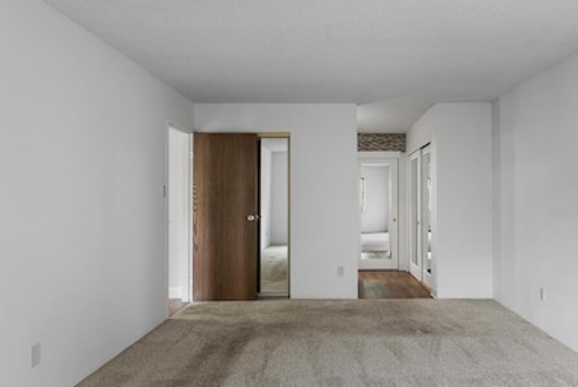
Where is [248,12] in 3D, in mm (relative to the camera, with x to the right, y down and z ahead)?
(-247, -1122, 3325)

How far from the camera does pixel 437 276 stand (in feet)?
20.8

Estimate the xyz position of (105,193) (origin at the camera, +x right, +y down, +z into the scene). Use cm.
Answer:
(-135, 0, 408)

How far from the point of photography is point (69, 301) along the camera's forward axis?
11.6 feet

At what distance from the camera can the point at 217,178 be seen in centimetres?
650

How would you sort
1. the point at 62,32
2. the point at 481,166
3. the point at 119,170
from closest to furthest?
the point at 62,32
the point at 119,170
the point at 481,166

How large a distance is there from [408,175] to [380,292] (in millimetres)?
2484

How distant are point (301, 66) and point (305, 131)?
1872mm

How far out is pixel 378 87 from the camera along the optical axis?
5.46 meters

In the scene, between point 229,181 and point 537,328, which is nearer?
point 537,328

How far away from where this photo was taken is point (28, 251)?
3076 mm

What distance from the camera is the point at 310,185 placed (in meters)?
6.47

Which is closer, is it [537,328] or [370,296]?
[537,328]

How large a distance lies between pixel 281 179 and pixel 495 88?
8588 millimetres

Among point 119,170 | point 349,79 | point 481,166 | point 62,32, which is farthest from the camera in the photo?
point 481,166

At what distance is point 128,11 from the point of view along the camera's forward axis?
11.1 ft

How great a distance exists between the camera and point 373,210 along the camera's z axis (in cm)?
1440

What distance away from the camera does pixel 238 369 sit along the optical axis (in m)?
3.84

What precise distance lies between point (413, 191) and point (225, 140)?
3.43 meters

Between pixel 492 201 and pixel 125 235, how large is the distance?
4.22 m

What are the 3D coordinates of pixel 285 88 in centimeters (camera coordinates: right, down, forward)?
(-2, -110, 559)

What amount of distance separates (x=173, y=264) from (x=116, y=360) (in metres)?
2.82

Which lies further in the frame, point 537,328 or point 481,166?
point 481,166
